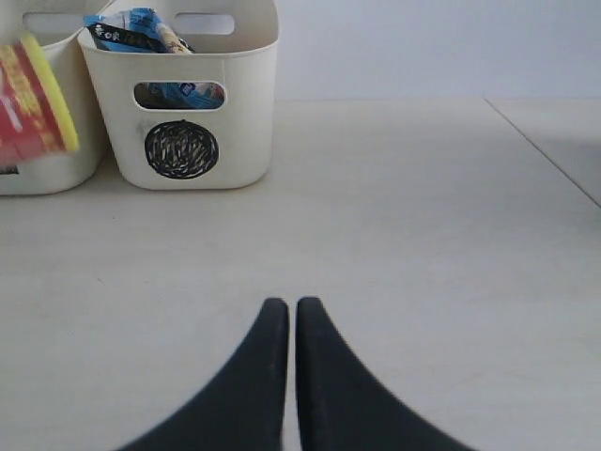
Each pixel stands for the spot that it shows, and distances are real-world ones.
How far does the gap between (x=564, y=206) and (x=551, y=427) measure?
0.852 ft

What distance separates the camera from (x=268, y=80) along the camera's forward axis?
1.382 ft

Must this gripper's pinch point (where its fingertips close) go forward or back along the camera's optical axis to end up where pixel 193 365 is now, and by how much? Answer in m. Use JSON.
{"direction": "forward", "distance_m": 0.184}

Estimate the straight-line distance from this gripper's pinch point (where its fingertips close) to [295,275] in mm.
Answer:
256

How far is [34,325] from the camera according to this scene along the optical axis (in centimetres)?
32.9

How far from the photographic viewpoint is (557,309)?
0.354 metres

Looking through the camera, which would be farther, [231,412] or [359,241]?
[359,241]

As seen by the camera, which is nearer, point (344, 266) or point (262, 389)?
point (262, 389)

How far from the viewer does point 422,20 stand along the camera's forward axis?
24.30 inches

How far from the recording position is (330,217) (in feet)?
1.448

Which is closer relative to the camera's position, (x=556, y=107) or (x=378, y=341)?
(x=378, y=341)

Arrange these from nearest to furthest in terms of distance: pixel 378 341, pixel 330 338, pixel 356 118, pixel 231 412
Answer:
1. pixel 231 412
2. pixel 330 338
3. pixel 378 341
4. pixel 356 118

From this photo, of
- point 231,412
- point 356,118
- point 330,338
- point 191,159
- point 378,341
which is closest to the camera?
point 231,412

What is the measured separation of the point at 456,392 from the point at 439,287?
9.2 centimetres

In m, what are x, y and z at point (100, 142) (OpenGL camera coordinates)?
(-0.211, 0.067, -0.496)

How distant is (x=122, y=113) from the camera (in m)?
0.415

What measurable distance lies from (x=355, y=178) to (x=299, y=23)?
9.65 inches

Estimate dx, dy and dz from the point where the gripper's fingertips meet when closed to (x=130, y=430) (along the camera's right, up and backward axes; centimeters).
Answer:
(-9.6, -9.8, -14.8)

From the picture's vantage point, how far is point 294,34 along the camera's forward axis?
2.030 ft

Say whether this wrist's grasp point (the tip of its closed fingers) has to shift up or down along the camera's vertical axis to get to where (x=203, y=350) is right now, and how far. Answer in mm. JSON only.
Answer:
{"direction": "down", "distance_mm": 66}

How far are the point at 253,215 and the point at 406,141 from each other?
241 mm

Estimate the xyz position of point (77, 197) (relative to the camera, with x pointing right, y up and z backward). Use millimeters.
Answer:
(-219, 8, -460)

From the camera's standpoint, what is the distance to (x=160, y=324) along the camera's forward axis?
13.05 inches

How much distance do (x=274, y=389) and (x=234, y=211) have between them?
375 millimetres

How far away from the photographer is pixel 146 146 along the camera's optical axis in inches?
17.13

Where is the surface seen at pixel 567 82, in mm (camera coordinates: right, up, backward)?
(393, 180, -684)

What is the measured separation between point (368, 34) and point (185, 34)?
0.241 metres
